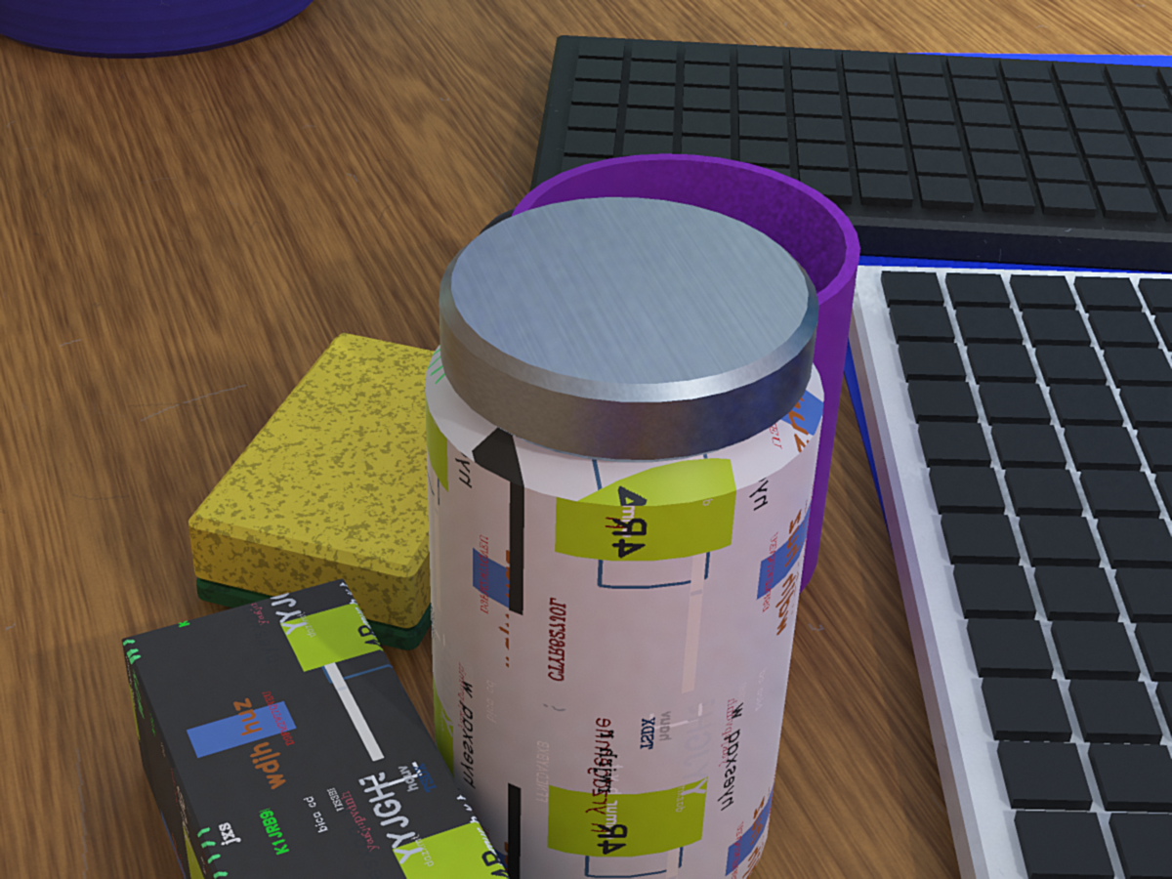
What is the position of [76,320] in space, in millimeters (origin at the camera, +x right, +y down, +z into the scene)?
(-149, -35, 525)

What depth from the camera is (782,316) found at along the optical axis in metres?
0.290

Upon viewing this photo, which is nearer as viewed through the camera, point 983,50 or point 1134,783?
point 1134,783

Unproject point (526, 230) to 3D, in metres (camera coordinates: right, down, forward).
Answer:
(-0.010, -0.036, 0.310)

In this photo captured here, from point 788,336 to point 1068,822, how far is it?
5.19 inches

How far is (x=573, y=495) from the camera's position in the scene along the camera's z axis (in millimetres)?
282

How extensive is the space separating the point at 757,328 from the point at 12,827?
0.636 ft

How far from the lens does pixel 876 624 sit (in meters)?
0.428

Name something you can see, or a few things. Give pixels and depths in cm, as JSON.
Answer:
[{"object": "sponge", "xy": [331, 494], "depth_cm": 42.2}]

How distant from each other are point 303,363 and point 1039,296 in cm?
21.2

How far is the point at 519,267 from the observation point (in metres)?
0.300

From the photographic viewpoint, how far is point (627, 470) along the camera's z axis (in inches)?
11.11

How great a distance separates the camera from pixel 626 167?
0.431 meters

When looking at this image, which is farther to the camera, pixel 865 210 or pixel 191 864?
pixel 865 210

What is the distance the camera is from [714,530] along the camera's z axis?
28.8cm

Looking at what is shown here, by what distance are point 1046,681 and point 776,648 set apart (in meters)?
0.095

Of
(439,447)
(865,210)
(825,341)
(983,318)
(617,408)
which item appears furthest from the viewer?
(865,210)

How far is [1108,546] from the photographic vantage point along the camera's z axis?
42.7 cm
